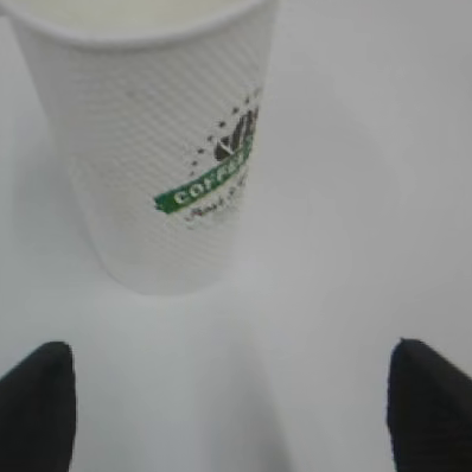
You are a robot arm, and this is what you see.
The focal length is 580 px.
Looking down the gripper's axis, how far ahead of the tips is the paper cup seen at (151, 104)? Answer: About 4.9 centimeters
Lining up with the paper cup seen at (151, 104) — what's the left/right and up/down move for the gripper? Answer: Left 2.0 centimeters and up 5.0 centimeters
